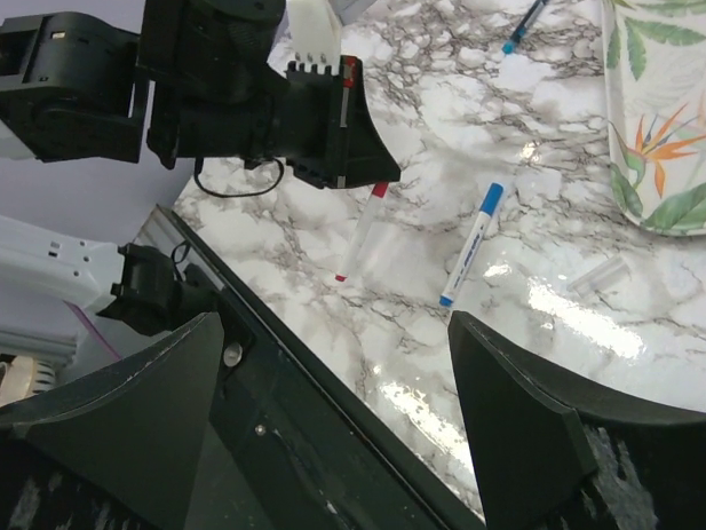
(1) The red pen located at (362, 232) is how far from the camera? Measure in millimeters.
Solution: About 483 mm.
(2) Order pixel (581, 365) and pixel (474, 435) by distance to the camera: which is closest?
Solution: Pixel (474, 435).
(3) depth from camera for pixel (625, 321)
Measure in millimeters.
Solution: About 326 mm.
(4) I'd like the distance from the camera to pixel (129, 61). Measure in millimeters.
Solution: About 275 mm.
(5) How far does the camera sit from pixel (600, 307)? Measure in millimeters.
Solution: About 338 mm.
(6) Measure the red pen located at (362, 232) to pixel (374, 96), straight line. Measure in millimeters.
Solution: About 195 mm.
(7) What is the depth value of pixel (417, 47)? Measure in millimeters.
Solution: About 549 mm.
